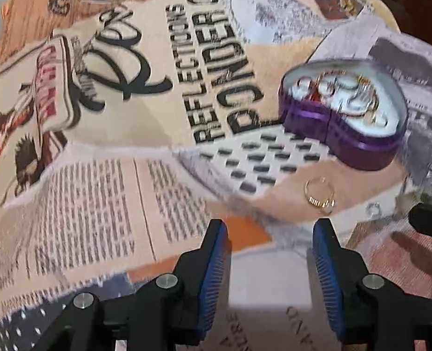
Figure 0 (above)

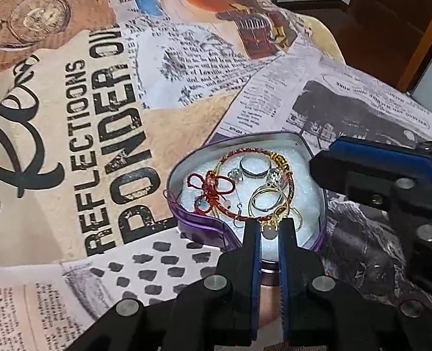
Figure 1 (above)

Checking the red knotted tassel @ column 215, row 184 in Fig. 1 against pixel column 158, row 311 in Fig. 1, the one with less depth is pixel column 158, row 311 in Fig. 1.
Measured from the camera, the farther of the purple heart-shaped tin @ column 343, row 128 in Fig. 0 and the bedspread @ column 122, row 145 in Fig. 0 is the bedspread.
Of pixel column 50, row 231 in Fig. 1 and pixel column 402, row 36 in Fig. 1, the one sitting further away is pixel column 402, row 36 in Fig. 1.
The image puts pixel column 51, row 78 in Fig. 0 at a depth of 27.2 cm.
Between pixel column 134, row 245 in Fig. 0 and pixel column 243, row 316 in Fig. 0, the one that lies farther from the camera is pixel column 134, row 245 in Fig. 0.
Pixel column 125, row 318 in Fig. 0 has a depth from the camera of 7.5 cm.
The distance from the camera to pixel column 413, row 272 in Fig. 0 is 13.4 cm.
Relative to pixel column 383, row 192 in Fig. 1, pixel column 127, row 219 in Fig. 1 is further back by 10.3 cm.
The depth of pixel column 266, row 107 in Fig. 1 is 25.6 cm.
